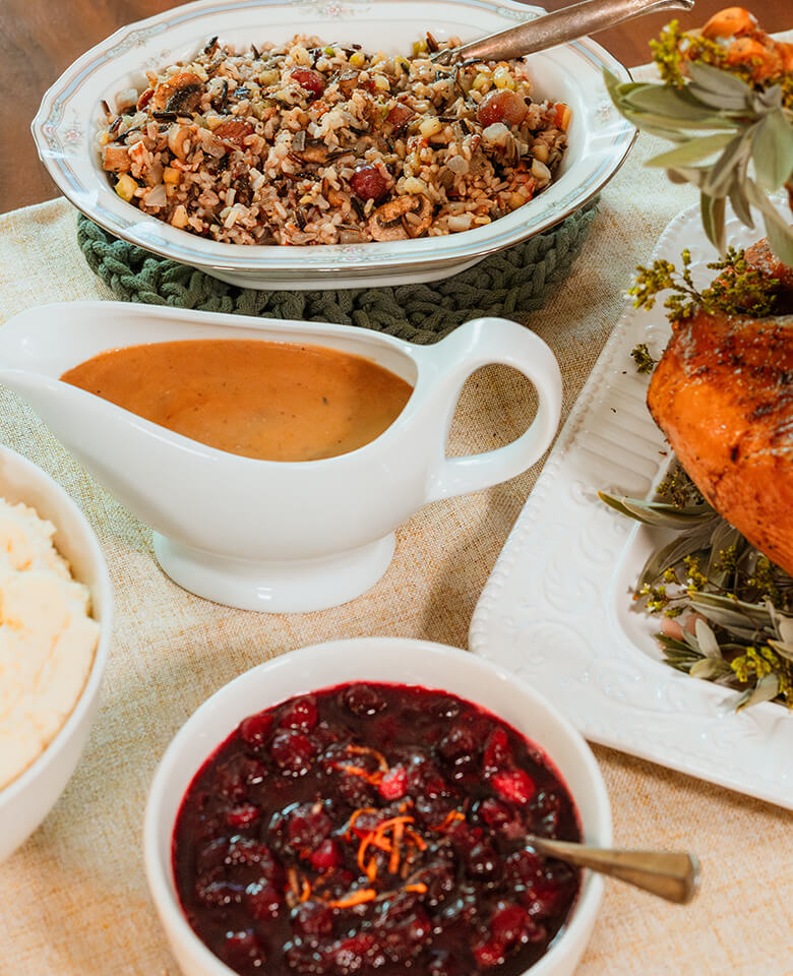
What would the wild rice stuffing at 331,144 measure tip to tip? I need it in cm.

About 21.2 cm, I think.

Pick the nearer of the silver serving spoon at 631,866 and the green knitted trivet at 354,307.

The silver serving spoon sits closer.

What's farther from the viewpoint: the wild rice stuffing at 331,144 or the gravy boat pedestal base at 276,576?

The wild rice stuffing, it's more distant.

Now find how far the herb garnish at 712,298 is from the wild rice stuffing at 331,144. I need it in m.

Close to 0.216 m.

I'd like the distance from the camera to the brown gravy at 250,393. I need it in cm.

It's roughly 65.8 cm from the lens.

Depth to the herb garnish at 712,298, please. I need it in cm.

About 65.0 cm from the camera.

